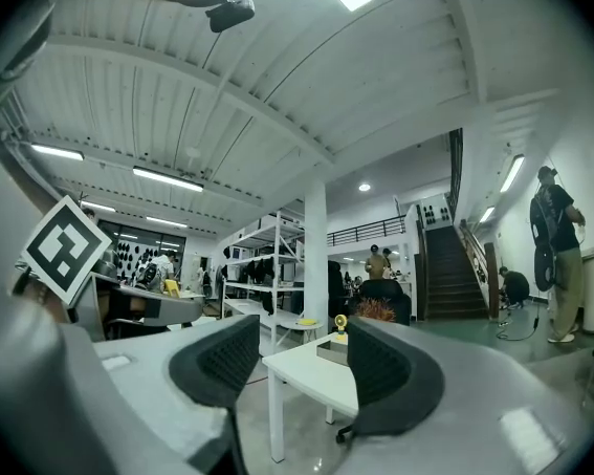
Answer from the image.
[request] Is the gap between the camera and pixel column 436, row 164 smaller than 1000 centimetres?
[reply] yes
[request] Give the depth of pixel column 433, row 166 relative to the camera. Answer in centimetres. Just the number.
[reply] 502
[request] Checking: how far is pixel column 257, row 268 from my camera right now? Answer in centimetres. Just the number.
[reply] 201
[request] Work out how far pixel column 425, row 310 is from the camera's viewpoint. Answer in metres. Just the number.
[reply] 2.43
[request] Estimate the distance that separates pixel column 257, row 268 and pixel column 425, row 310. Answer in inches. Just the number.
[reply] 128
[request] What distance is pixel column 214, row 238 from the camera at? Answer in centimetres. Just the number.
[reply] 546
